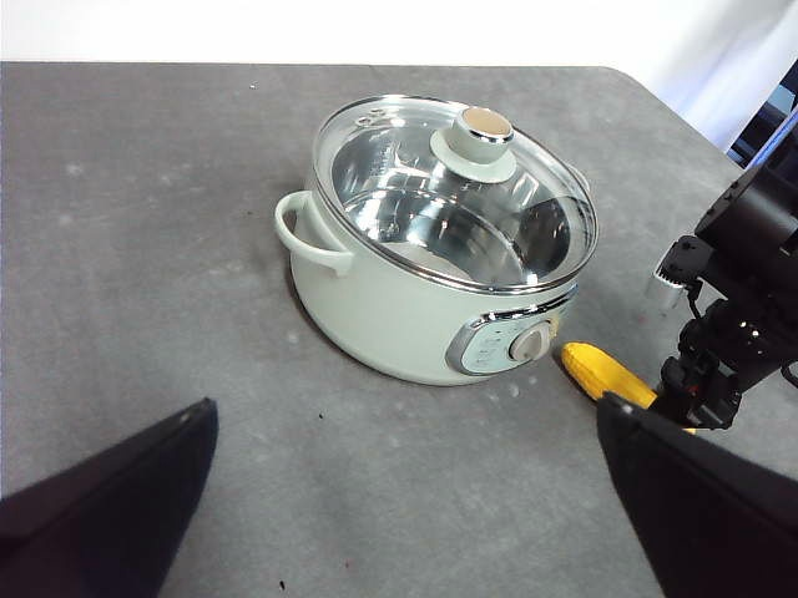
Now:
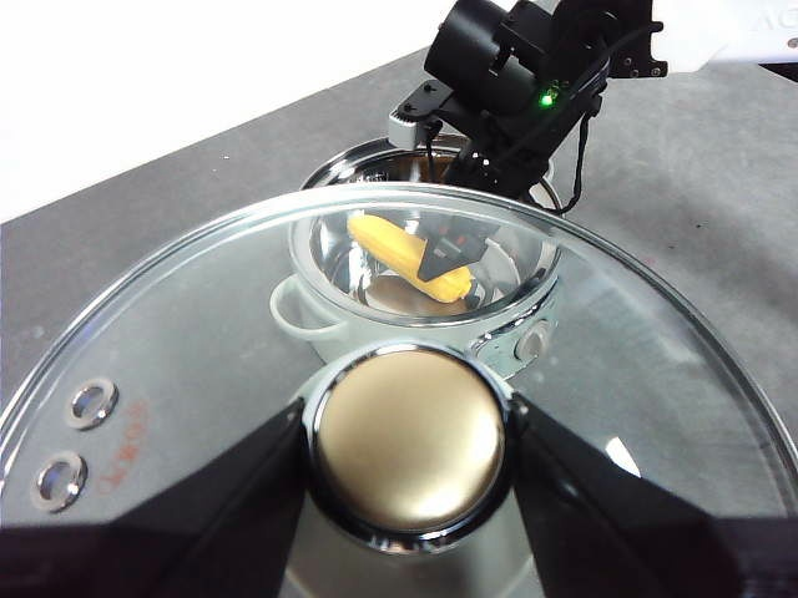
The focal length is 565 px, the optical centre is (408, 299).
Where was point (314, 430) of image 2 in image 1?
moved
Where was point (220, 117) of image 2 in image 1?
[259, 47]
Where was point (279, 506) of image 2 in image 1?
on the gripper
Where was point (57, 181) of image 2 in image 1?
[70, 41]
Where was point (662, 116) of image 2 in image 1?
[677, 201]
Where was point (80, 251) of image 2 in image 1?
[68, 116]
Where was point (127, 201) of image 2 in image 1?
[136, 88]
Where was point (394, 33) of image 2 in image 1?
[451, 39]
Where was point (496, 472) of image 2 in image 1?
moved
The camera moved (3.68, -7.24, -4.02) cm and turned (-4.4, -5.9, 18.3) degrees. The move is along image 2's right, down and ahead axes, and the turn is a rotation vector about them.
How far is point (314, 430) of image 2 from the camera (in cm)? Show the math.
Match in image 1: it moved, so can't triangulate
Depth by eye ≈ 11.2 cm
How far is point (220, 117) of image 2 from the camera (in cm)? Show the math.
Match in image 1: (259, 47)
Lens distortion: small
Corrected for the turn = (259, 47) rotated by (4.4, 5.9, -18.3) degrees = (237, 54)
Parallax in y = 54 - 117 = -63 px
Pixels from centre = 54 - 299 = -245 px
Depth = (focal length · move down - pixels from centre · move ahead) / parallax = (565 · (-7.24) - (-245) · (-4.02)) / (-63) = (-4090.6 - 984.9) / (-63) = -5075.5 / (-63) = 80.6 cm
